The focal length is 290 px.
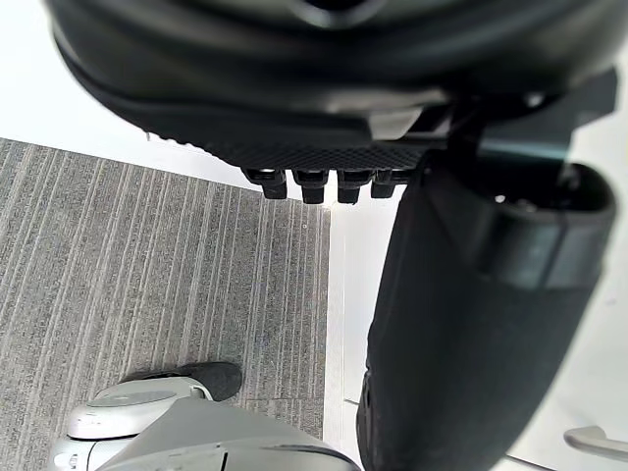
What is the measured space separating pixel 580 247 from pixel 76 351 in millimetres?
667

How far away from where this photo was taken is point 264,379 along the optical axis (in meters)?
0.577

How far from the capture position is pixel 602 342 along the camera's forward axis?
185mm

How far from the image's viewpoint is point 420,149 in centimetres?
6.2

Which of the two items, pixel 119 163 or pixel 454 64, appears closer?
pixel 454 64

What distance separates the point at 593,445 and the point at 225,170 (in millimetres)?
638

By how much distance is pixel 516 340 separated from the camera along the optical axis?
0.045 m

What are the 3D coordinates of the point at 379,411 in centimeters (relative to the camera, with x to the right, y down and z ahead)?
(1.2, 3.8, 6.8)

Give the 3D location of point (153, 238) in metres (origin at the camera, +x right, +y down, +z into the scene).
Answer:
(-0.343, -0.023, 0.579)

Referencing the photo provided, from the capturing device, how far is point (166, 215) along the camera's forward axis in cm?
59.8

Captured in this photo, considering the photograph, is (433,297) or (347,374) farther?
(347,374)

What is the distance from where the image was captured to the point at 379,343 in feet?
0.217

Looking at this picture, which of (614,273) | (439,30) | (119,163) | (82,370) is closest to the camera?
(439,30)

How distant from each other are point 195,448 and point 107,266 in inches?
21.14

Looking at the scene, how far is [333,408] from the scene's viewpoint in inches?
22.19

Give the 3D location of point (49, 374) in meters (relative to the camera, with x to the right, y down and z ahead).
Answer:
(-0.452, 0.201, 0.470)

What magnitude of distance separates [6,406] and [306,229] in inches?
23.34

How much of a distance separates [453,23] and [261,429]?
0.182 metres

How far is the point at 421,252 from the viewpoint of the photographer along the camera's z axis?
0.170ft

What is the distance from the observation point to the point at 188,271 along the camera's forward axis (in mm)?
584

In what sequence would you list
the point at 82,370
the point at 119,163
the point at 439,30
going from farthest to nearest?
the point at 119,163 > the point at 82,370 > the point at 439,30

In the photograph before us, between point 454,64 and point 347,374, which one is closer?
point 454,64

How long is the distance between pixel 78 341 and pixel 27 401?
0.107 metres
